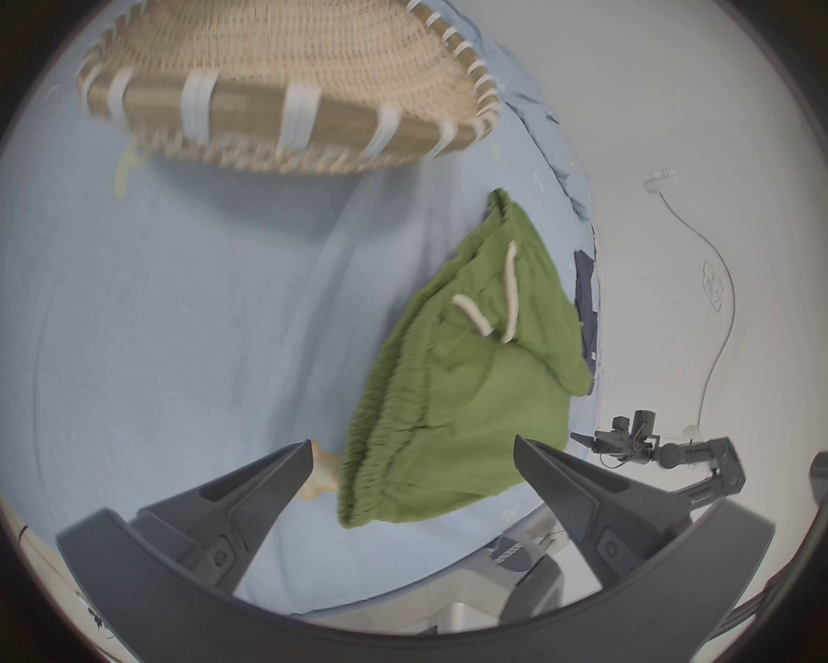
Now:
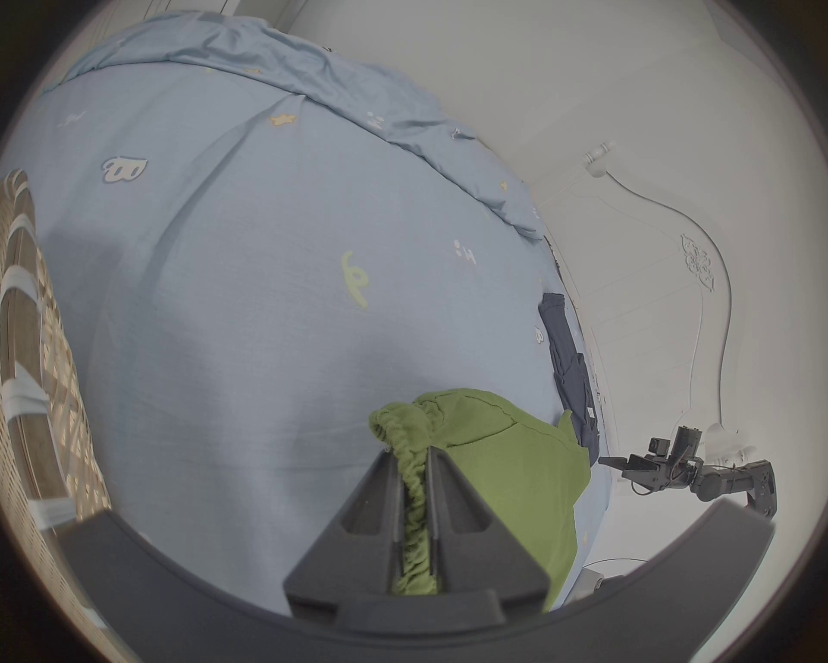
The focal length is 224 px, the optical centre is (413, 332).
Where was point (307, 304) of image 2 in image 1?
[479, 145]
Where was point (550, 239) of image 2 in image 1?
[595, 230]
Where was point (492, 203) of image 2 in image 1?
[559, 173]
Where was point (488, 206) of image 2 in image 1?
[556, 174]
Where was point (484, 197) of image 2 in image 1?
[555, 166]
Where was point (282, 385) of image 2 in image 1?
[471, 161]
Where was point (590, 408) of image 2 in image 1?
[593, 353]
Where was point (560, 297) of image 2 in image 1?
[591, 263]
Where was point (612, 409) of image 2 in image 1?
[606, 383]
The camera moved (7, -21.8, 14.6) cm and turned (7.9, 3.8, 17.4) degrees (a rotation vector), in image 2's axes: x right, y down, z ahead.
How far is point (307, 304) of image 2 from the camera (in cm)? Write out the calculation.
In image 1: (479, 145)
Lens distortion: too large to triangulate
Depth ≈ 14.4 cm
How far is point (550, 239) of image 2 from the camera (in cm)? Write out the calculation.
In image 1: (595, 230)
Lens distortion: too large to triangulate
Depth ≈ 93.2 cm
